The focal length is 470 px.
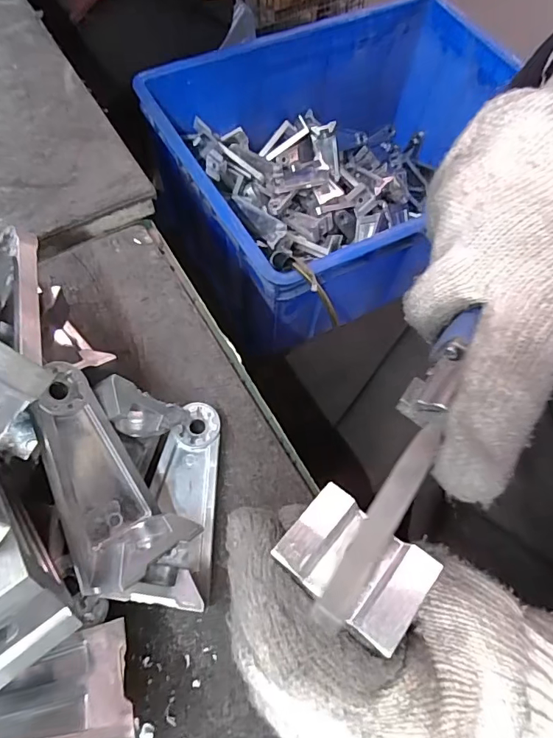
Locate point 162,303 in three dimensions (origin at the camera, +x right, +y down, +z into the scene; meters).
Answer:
(-0.070, -0.040, 0.285)

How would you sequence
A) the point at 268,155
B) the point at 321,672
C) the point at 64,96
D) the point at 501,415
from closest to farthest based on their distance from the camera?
1. the point at 321,672
2. the point at 501,415
3. the point at 64,96
4. the point at 268,155

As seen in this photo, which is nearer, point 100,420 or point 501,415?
point 501,415

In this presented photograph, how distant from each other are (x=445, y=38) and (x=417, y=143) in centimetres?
18.8

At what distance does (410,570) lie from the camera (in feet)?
0.481

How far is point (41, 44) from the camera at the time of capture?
0.368 m

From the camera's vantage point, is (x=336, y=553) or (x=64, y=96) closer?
(x=336, y=553)

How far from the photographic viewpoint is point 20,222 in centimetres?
29.0

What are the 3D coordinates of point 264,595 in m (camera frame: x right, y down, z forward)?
(-0.004, 0.069, 0.144)

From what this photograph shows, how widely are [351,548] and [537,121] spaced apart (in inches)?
6.96

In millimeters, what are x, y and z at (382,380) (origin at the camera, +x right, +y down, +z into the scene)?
(89, 9, 390)

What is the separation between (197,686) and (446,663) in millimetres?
116

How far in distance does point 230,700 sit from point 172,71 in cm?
73.0

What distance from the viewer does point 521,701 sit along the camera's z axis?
0.152 m

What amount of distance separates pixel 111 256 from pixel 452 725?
284 millimetres

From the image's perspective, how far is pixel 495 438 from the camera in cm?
15.6

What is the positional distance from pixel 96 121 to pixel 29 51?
0.100 metres

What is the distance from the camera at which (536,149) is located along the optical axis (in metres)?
0.178

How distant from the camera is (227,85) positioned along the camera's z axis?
0.699 metres

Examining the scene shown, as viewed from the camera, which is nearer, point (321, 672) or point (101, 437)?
point (321, 672)

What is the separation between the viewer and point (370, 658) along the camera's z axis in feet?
0.446

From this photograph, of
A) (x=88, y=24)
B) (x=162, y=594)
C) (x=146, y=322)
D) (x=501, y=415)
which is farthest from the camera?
(x=88, y=24)

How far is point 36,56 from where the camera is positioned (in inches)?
14.18
